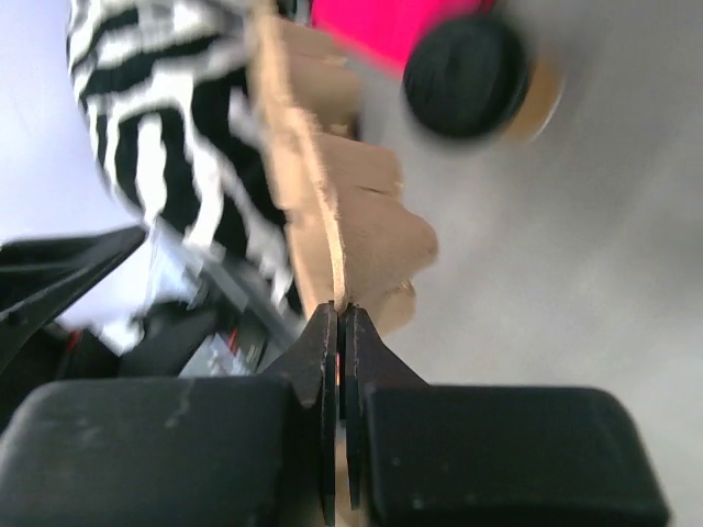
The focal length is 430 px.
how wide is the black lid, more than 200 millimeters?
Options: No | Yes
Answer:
No
